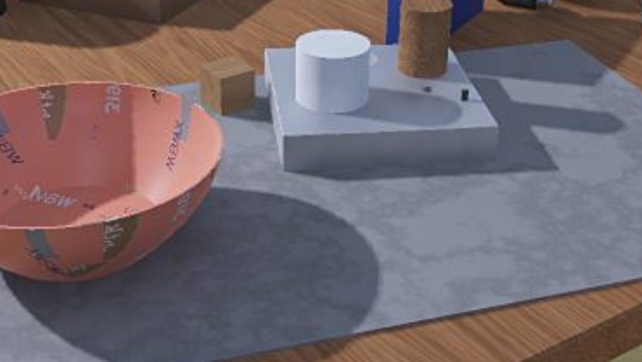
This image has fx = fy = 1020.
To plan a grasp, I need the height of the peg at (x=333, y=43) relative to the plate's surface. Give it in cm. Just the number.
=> 3.5
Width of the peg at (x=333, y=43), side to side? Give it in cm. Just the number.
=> 4.5
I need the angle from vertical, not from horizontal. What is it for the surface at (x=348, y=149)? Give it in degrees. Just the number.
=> 0
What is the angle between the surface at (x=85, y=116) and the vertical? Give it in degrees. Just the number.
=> 29
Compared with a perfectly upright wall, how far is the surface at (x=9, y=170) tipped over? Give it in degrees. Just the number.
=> 41
